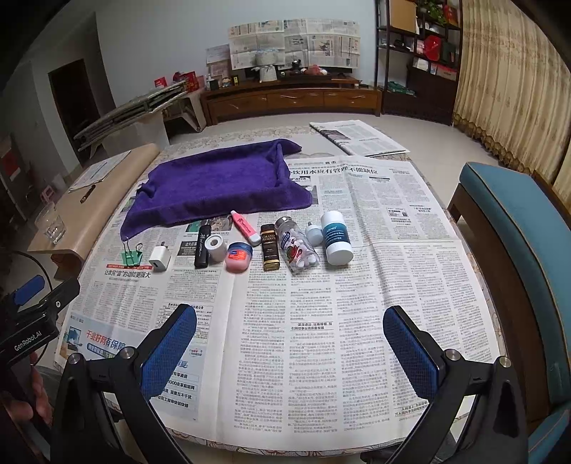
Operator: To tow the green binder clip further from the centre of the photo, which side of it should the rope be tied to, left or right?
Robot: Left
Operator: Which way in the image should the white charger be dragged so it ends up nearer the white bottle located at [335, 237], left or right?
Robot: Right
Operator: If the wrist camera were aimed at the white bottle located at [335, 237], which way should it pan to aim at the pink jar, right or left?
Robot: Left
